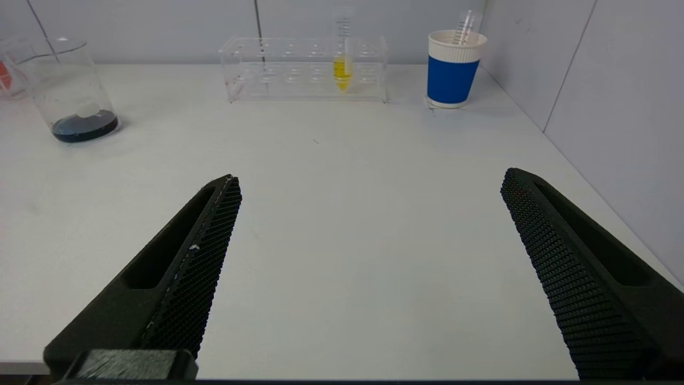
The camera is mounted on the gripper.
which way does the almost emptied test tube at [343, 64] need to move to get to the blue-banded paper cup? left or right? Right.
Is the blue-banded paper cup wider than 0.08 metres in width? No.
